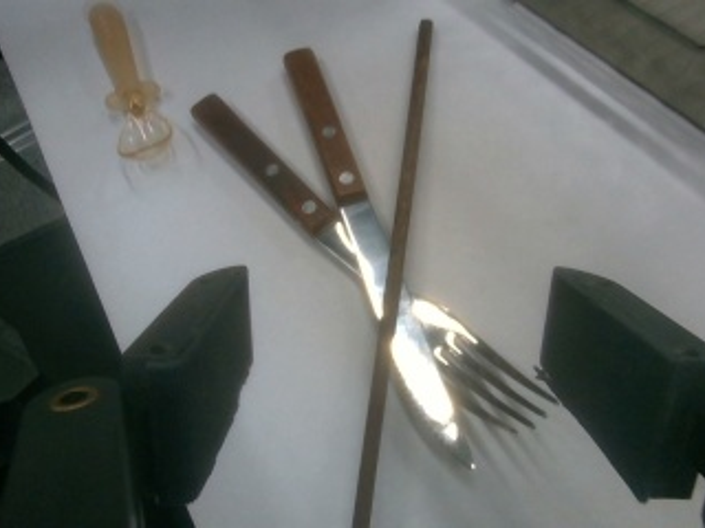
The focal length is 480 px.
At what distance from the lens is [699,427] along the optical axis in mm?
66

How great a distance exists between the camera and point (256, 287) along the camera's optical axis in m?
0.19

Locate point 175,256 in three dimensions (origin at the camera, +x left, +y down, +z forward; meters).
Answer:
(0.075, -0.003, 0.203)

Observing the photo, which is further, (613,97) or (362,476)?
(613,97)

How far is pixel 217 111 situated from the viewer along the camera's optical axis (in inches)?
8.91

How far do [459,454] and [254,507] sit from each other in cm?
6.9

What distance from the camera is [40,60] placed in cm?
27.3

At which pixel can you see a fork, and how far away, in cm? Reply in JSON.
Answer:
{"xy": [472, 368], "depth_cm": 16.7}

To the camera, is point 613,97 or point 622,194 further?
point 613,97

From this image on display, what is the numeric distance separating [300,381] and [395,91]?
0.14m

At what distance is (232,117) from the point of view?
0.734ft

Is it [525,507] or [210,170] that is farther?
[210,170]

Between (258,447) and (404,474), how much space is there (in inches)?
1.96

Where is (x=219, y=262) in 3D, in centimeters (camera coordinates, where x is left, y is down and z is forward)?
(5.5, 0.0, 19.9)

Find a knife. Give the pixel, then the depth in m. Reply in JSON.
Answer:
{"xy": [329, 119], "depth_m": 0.215}

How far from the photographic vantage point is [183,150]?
0.753 feet

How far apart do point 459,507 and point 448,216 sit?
10.7 centimetres

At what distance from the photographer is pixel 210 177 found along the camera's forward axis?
0.22m

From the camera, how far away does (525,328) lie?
17.2 centimetres
